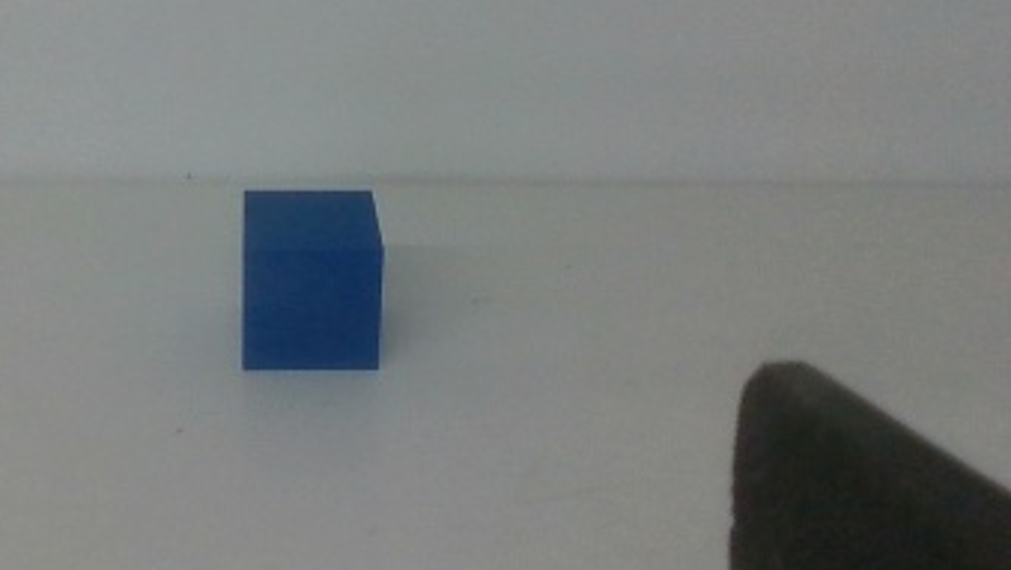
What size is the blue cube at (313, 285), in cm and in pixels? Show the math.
Real size ≈ 6.8 cm
Edges: (313, 192), (313, 368)
Size in the image = 368 − 192 = 176 px
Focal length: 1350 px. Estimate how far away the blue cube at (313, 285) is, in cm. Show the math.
Depth = focal length × real size / size in the image = 1350 × 6.8 / 176 = 52.2 cm
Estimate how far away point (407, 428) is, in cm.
46.5
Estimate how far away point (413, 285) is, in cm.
56.2
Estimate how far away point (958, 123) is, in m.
0.640
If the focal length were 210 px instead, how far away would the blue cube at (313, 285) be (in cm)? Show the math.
Depth = focal length × real size / size in the image = 210 × 6.8 / 176 = 8.1 cm
